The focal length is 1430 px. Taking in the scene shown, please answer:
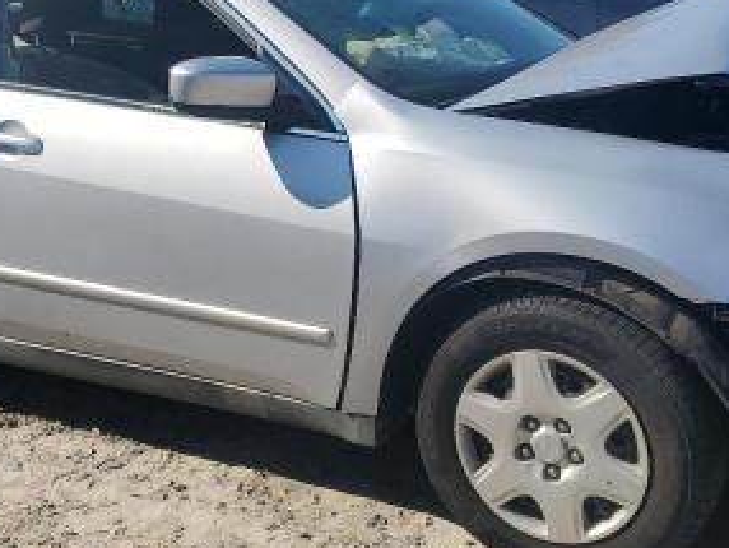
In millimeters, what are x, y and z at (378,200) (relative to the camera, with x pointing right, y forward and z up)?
(34, 3600, 186)

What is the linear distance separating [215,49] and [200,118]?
258 mm

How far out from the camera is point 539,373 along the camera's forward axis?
11.3 feet

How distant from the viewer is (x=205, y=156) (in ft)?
12.6

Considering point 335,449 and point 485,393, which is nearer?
point 485,393

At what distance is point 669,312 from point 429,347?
2.15 feet

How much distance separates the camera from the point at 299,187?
3.69m

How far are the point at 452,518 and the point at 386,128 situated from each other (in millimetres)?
1092

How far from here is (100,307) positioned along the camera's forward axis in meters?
4.05

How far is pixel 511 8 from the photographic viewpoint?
4.81 meters

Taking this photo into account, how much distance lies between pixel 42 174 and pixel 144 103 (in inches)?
14.4

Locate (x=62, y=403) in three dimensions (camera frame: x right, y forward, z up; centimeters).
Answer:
(-101, 474, -43)

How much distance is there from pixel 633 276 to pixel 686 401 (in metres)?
0.31

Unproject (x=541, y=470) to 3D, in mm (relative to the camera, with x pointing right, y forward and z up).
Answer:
(427, 3489, -474)

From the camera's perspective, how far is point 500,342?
3.46m

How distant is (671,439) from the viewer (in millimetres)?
3292

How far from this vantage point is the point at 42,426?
14.9 ft

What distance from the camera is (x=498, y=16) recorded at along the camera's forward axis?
4.67m

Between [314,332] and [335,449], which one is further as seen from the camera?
[335,449]

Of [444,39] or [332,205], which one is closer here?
[332,205]

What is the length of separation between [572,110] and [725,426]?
86cm
